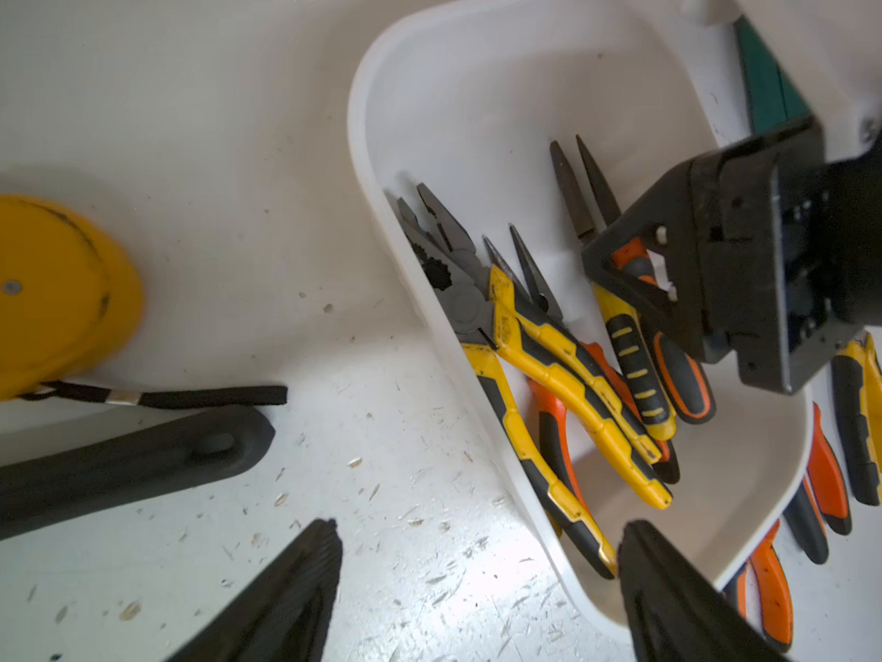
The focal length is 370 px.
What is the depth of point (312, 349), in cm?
16.9
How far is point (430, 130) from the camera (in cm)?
18.8
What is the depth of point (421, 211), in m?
0.189
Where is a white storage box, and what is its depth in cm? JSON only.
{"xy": [481, 81], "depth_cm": 18.4}
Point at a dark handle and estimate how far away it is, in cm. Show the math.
Location: (95, 479)
Endpoints: (100, 442), (118, 505)
Span in pixels = √((118 - 100)² + (505 - 442)²) = 66 px
Physical span ≈ 2.2 cm
Distance = focal length × physical span / span in pixels = 370 × 2.2 / 66 = 12.3 cm
